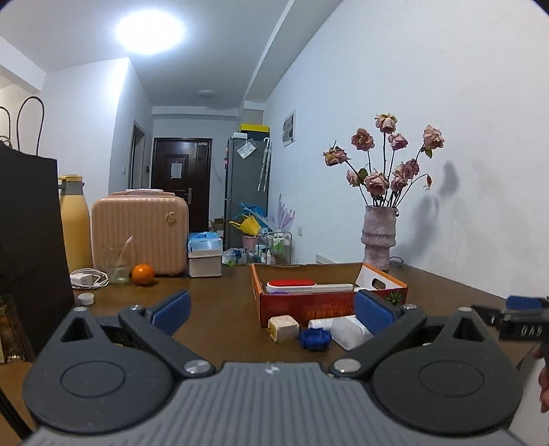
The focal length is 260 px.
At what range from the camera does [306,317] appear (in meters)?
0.47

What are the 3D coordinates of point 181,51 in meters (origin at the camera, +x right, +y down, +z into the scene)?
(-1.101, -2.112, 2.369)

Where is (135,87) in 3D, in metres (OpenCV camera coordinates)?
(-1.977, -2.019, 2.871)

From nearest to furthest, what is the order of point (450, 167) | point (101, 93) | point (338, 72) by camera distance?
point (450, 167) < point (338, 72) < point (101, 93)

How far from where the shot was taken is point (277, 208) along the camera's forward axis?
300.2 cm

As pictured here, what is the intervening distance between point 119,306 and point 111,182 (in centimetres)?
265.4

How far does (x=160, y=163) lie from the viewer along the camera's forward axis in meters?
4.57

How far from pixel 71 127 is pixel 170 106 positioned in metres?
2.39

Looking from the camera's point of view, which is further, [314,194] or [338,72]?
[314,194]

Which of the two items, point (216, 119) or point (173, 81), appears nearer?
point (173, 81)

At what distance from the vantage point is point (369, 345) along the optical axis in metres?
0.07

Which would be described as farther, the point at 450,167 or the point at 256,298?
the point at 450,167

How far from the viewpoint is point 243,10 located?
170.5 centimetres

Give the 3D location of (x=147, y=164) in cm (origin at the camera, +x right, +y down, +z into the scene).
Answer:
(-234.8, -118.3, 423.7)

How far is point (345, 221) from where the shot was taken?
1561mm

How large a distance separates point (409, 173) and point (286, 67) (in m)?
2.56

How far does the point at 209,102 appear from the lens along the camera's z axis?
413.1 cm

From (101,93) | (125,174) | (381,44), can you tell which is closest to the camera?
(381,44)

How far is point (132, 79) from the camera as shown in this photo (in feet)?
8.77

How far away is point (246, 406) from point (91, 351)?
0.156 feet

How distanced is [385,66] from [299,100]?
4.519 feet

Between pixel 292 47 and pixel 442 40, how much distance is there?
1.93 metres

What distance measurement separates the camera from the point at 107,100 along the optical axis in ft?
7.47
